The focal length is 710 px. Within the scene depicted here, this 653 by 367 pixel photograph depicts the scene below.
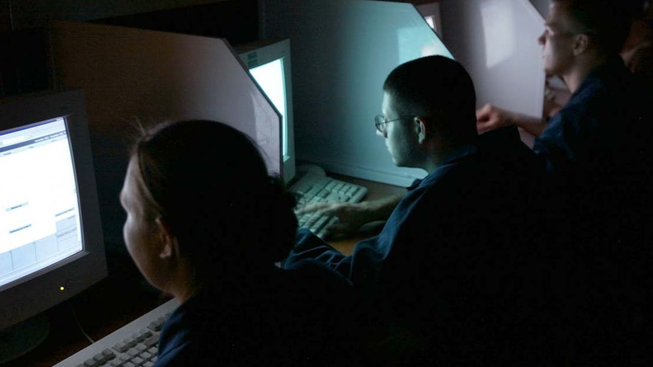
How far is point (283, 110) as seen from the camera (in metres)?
1.94

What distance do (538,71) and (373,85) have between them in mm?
728

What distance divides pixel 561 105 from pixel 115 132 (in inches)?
78.7

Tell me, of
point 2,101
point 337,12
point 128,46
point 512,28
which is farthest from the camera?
point 512,28

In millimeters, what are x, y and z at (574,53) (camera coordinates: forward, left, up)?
(2197, -773, 405)

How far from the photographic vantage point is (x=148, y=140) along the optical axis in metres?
0.93

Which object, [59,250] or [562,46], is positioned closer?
[59,250]

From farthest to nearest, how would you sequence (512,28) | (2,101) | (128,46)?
(512,28) → (128,46) → (2,101)

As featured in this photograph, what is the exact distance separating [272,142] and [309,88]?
2.34ft

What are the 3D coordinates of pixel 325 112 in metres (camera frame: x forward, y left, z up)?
(2.18, 0.00, 0.22)

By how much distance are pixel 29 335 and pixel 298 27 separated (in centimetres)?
120

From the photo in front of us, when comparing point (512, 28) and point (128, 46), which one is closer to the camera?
point (128, 46)

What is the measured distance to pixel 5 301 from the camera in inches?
47.5

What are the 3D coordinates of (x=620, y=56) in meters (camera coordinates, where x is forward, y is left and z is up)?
(2.20, -0.92, 0.40)

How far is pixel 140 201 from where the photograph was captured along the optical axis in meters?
0.93

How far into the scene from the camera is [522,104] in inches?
99.9

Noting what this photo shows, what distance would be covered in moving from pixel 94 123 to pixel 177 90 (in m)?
0.19

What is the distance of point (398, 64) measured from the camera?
6.67 ft

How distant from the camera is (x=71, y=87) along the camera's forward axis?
1416mm

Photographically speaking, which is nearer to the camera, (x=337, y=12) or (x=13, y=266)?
(x=13, y=266)

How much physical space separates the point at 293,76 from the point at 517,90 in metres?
0.86

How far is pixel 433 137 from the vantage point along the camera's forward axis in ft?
4.93

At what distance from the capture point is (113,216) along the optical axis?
1558mm
